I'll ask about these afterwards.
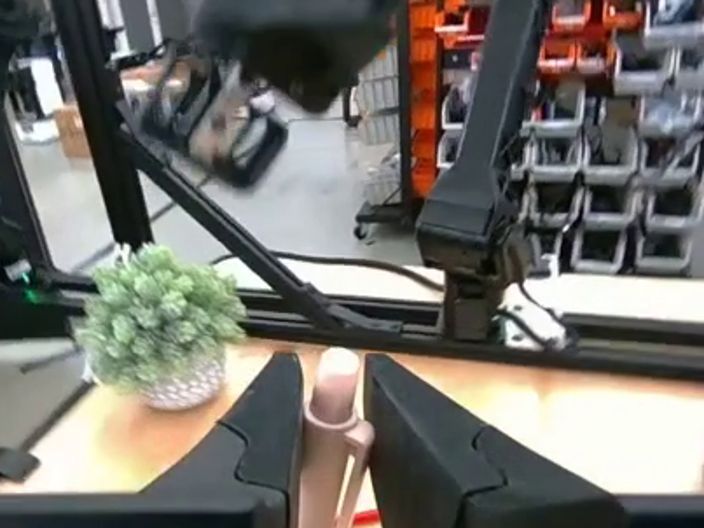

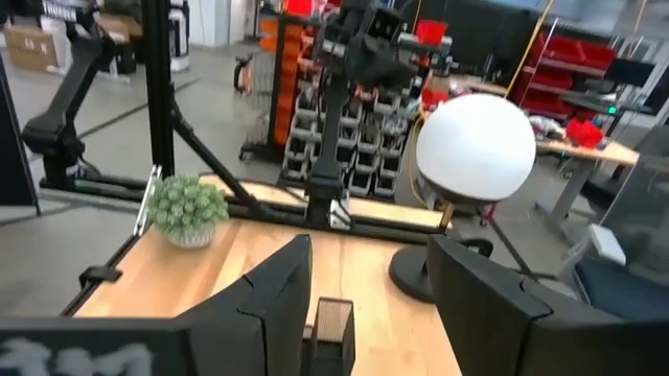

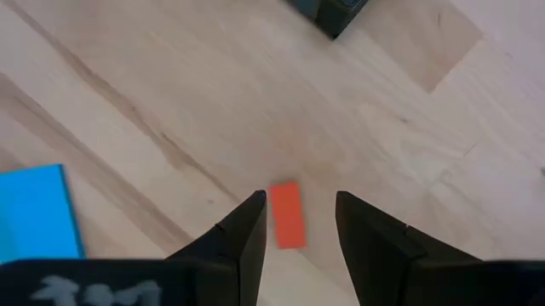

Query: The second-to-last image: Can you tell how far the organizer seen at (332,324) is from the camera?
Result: Approximately 0.50 m
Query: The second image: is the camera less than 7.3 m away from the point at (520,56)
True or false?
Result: True
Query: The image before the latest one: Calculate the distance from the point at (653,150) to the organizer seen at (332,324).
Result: Approximately 1.79 m
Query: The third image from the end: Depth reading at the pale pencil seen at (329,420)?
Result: Approximately 0.10 m
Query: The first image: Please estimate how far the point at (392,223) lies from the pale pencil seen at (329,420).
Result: Approximately 2.57 m
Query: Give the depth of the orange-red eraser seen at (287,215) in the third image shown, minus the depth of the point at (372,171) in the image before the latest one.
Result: -2.23 m
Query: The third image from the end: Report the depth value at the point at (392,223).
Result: Approximately 2.65 m
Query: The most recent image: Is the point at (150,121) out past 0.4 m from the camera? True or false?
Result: False
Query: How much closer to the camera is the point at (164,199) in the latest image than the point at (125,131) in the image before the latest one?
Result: 2.82 m
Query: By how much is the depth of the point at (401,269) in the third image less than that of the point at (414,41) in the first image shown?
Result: 2.18 m
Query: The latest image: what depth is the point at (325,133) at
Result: Approximately 0.19 m
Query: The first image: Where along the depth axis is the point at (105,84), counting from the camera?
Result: Approximately 0.52 m
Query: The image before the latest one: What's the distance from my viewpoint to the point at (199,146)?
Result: Approximately 0.71 m
